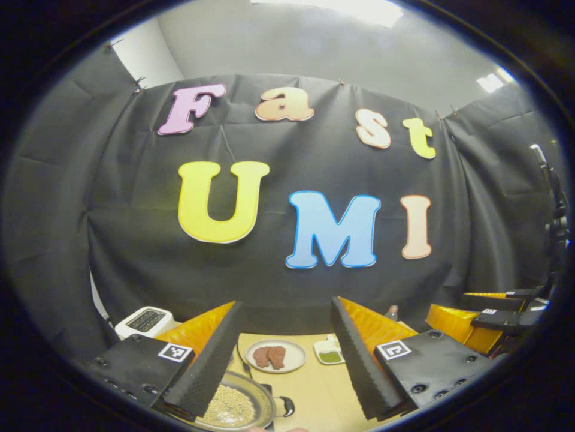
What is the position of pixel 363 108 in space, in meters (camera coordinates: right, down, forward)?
(0.374, -0.599, 0.746)

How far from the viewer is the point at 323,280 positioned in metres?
0.692

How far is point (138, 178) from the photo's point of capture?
2.103 feet

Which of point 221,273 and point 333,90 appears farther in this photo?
point 333,90

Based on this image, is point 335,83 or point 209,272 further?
point 335,83

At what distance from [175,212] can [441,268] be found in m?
1.296

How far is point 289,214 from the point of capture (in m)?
0.690

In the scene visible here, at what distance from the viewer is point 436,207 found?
734 millimetres

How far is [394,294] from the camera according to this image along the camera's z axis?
70.9 centimetres

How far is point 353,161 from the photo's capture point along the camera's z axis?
0.721m

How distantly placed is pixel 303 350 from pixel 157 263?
69.7 centimetres

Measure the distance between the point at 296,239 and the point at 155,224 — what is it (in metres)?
0.574

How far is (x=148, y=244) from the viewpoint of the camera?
63.7 cm

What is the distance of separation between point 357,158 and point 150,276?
105.3 centimetres

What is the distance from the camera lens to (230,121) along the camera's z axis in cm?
69.3

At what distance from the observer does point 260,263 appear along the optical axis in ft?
2.224

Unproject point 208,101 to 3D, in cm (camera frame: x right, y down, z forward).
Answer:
(-36.6, -61.6, 69.7)

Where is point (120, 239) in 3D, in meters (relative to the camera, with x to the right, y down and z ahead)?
(-0.766, 0.115, 0.620)

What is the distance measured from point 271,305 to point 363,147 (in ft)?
2.732

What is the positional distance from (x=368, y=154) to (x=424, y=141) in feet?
1.381
